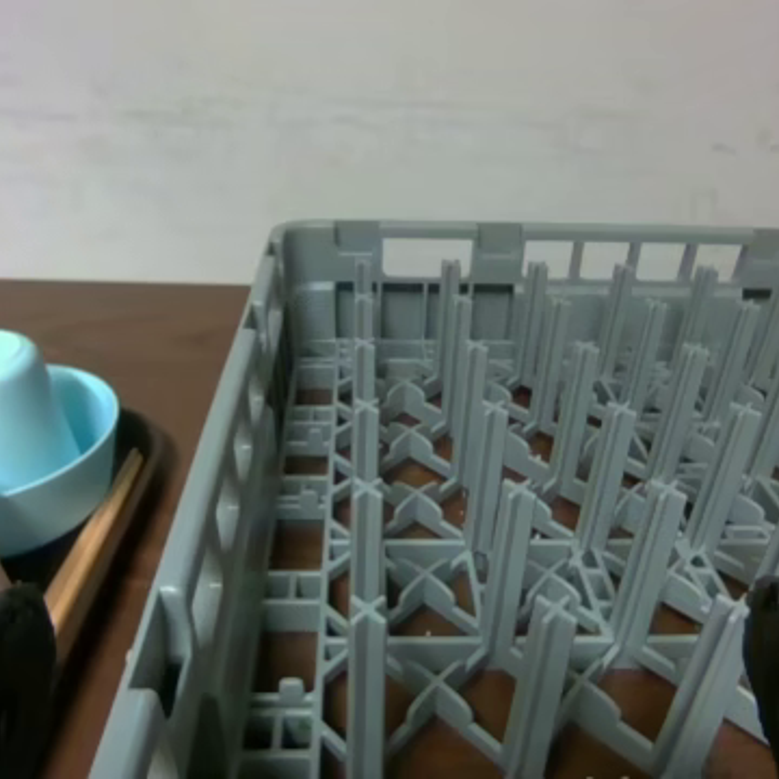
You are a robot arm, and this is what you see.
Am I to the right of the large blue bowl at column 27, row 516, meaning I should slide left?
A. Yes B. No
A.

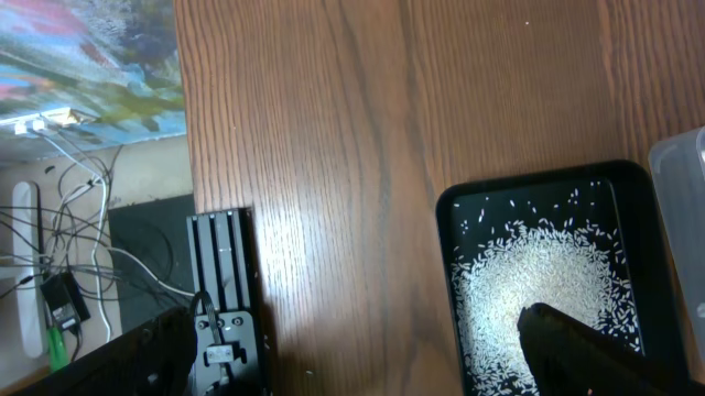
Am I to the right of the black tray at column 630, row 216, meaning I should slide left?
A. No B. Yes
A.

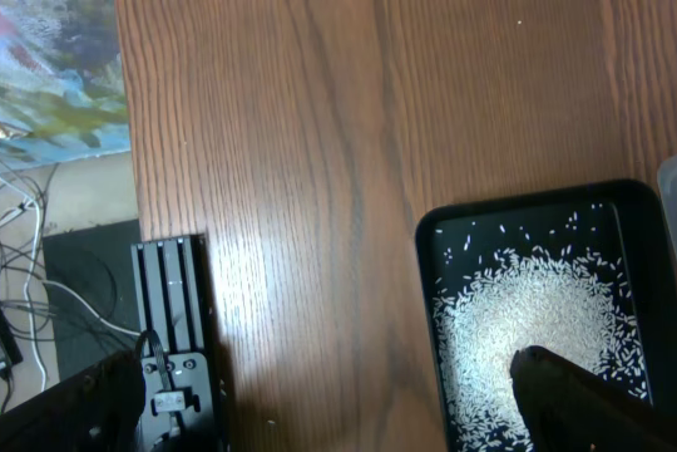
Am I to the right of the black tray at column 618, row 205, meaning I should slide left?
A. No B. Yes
A.

